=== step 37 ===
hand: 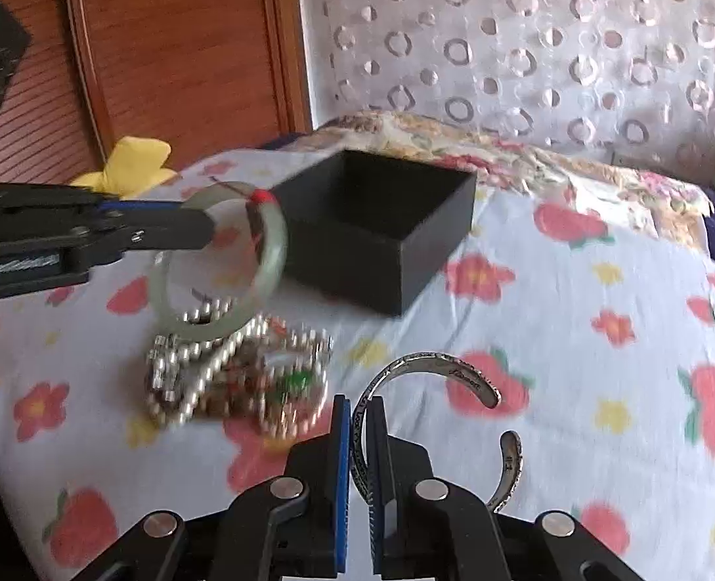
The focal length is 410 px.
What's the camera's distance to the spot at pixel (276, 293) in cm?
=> About 28.8 cm.
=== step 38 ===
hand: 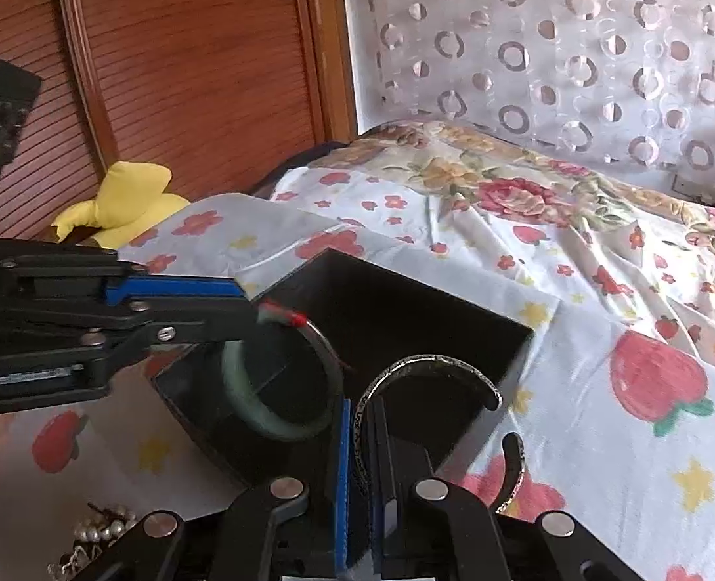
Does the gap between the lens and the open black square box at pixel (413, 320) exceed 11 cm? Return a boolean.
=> True
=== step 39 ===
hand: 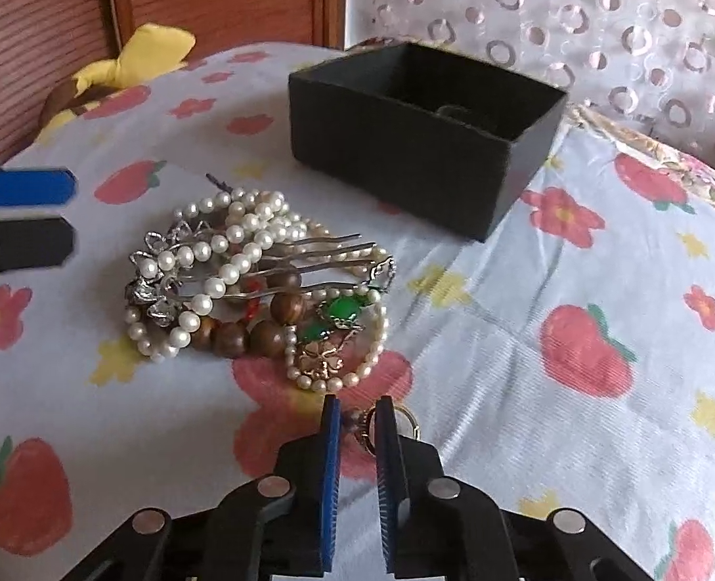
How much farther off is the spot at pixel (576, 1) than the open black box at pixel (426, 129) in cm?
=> By about 112.2 cm.
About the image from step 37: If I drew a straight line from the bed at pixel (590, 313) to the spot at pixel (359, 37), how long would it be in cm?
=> roughly 219.7 cm
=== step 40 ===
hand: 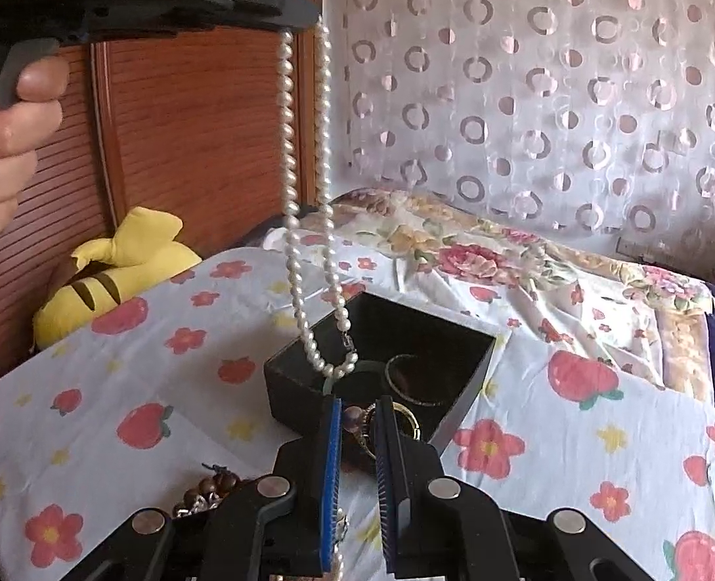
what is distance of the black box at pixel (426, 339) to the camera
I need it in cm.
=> 32.9 cm, roughly.
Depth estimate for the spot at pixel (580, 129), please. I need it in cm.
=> Around 161.7 cm.
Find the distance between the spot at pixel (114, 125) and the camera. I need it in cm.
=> Roughly 74.2 cm from the viewpoint.
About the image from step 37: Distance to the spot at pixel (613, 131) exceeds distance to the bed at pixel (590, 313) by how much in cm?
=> Roughly 134.9 cm farther from the camera.
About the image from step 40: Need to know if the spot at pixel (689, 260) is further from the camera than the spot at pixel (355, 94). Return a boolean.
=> False
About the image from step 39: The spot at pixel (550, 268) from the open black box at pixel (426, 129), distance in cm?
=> About 9.1 cm.
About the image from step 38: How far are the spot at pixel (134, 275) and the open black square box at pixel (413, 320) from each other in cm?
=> The distance is about 13.4 cm.
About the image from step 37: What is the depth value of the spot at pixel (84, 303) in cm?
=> Approximately 29.8 cm.
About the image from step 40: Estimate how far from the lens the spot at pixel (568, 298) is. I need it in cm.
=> Roughly 92.7 cm from the viewpoint.
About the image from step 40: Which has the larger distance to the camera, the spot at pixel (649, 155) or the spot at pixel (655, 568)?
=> Probably the spot at pixel (649, 155).
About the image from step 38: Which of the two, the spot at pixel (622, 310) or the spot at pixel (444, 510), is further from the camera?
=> The spot at pixel (622, 310) lies farther out.
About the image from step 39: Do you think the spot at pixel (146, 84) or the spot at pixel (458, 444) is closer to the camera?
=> Looks like the spot at pixel (458, 444).
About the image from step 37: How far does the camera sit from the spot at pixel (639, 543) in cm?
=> The camera is 12.6 cm from the spot at pixel (639, 543).
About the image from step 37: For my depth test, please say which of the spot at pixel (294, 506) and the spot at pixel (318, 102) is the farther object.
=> The spot at pixel (318, 102) is deeper.
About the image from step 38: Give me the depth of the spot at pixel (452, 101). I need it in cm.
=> It's 187.1 cm away.
